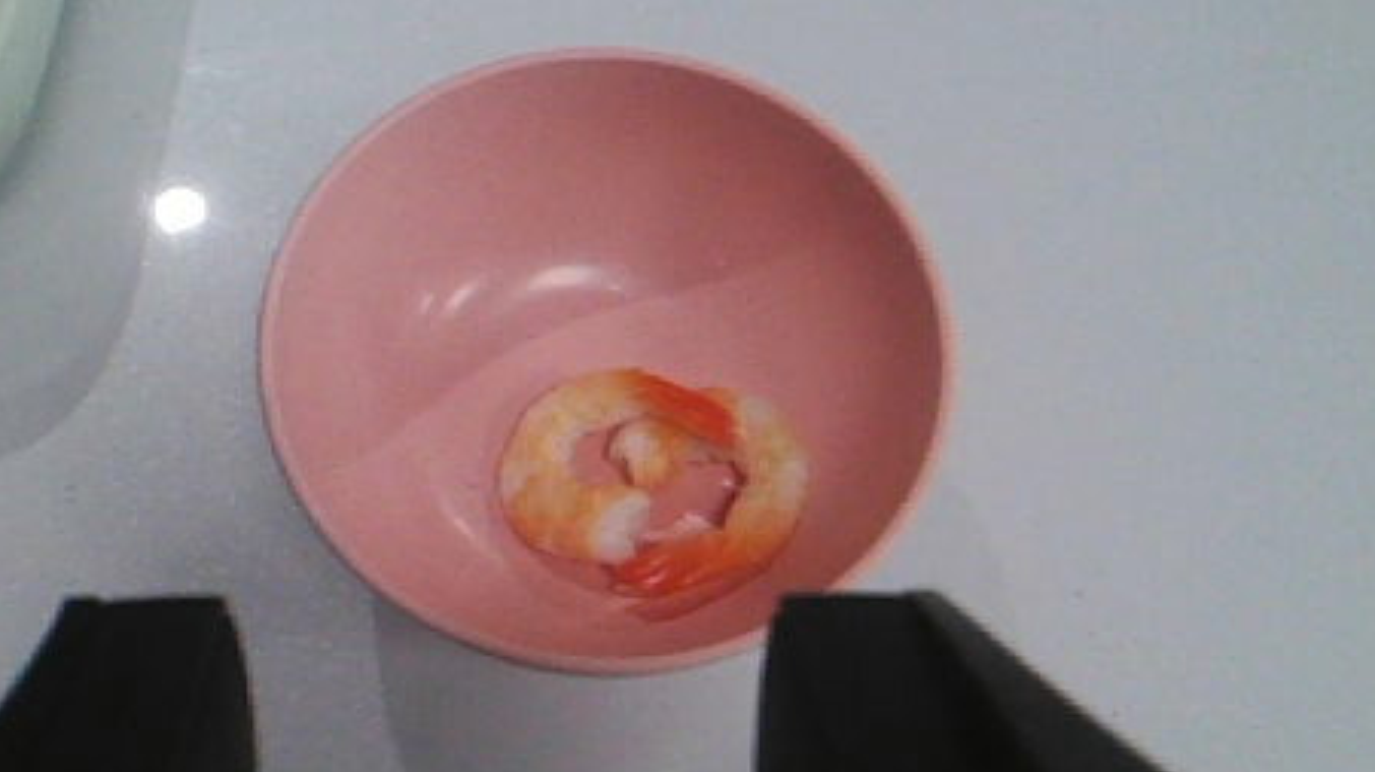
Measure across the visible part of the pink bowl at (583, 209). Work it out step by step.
Actual span ≈ 13.2 cm
Opposite edges: (335, 544), (870, 169)
Span in pixels = √((870 - 335)² + (544 - 169)²) = 653 px
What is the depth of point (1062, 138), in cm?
38.1
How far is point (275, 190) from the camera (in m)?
0.381
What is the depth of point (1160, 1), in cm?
40.0
